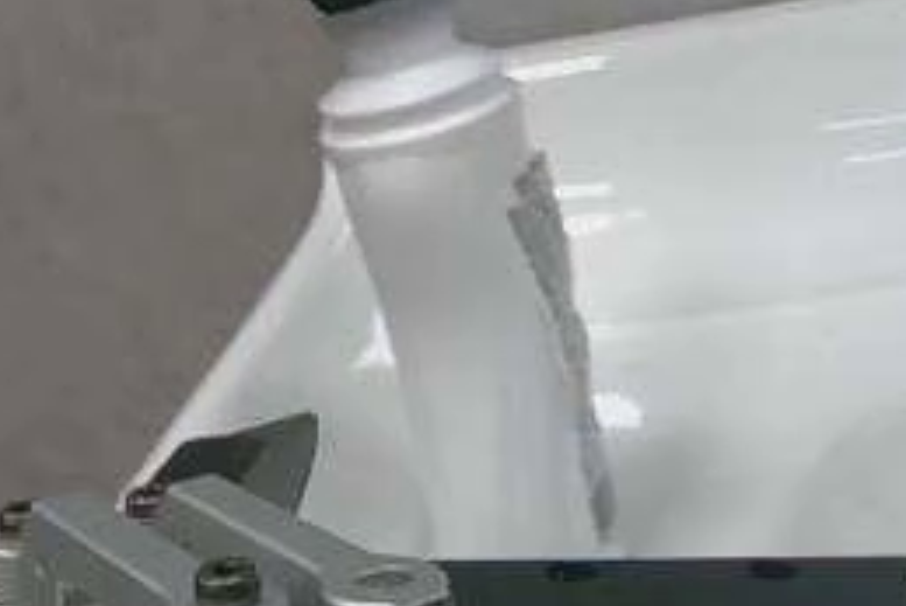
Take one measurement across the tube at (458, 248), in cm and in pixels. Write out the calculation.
True span ≈ 3.8 cm
Endpoints: (367, 273), (560, 221)
Span in pixels = √((560 - 367)² + (273 - 221)²) = 200 px
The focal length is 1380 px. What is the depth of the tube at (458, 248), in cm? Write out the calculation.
Depth = focal length × true span / span in pixels = 1380 × 3.8 / 200 = 26.2 cm
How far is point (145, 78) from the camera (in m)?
0.487
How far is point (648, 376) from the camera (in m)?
0.372
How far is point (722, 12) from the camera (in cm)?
45.4
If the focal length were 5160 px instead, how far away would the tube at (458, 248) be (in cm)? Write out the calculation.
Depth = focal length × true span / span in pixels = 5160 × 3.8 / 200 = 98.0 cm
